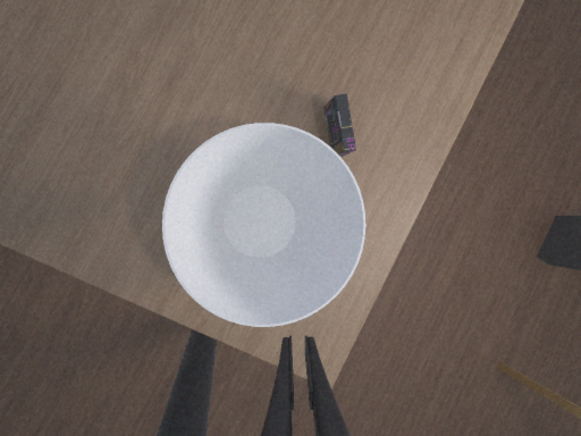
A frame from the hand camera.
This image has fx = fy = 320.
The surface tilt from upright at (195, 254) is 26°.
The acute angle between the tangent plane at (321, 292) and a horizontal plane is 72°.
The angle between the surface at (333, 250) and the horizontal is 65°.
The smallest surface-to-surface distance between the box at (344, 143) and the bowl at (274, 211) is 5.8 centimeters.
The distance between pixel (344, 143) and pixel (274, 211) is 14.6 centimeters.
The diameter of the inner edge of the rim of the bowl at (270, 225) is 23.1 centimeters.
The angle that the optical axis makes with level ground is 79°.
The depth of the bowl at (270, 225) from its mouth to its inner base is 12.3 centimeters.
